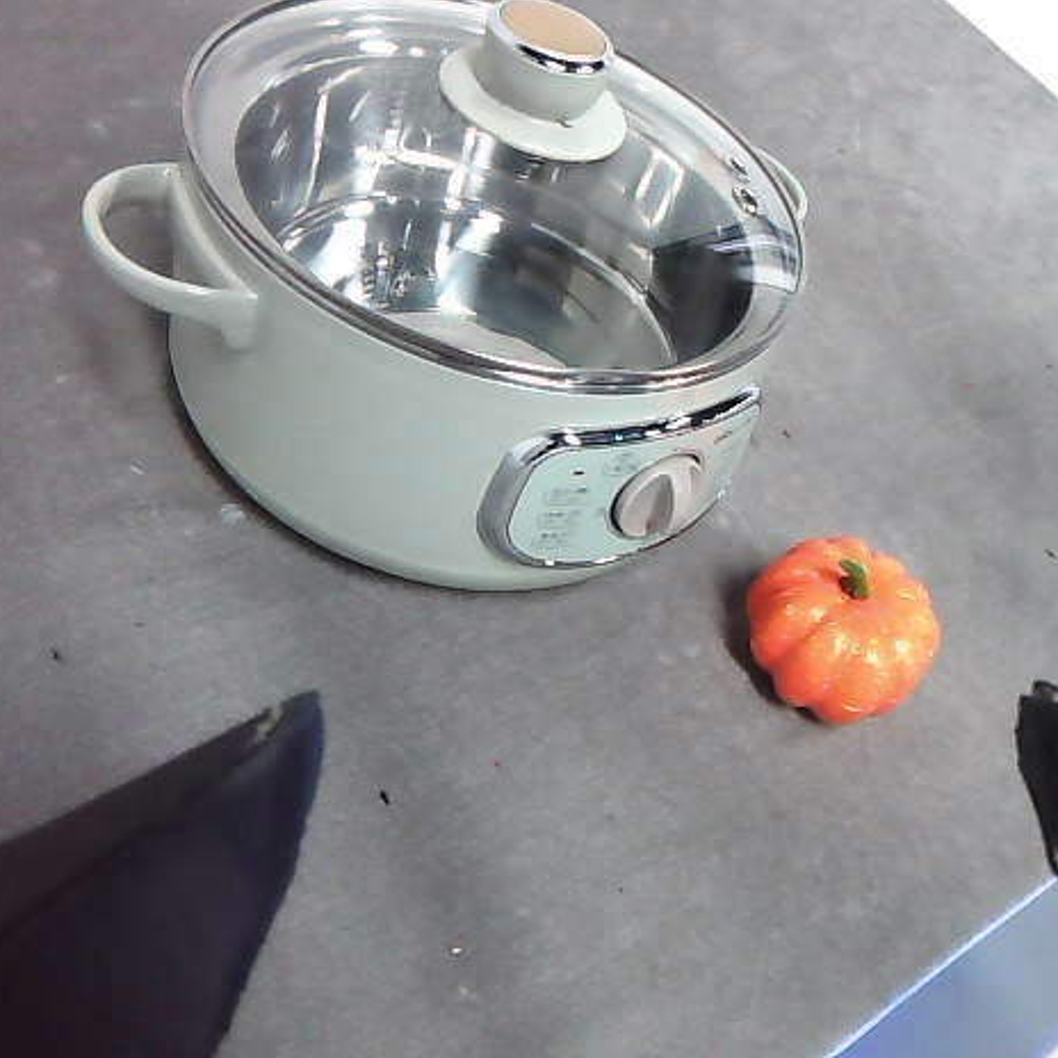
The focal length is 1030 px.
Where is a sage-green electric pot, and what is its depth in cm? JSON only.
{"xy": [363, 443], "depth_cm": 36.0}
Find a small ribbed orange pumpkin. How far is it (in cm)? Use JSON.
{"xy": [842, 628], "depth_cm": 43.1}
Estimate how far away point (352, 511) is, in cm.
38.5
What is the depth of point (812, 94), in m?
0.883
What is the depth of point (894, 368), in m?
0.657
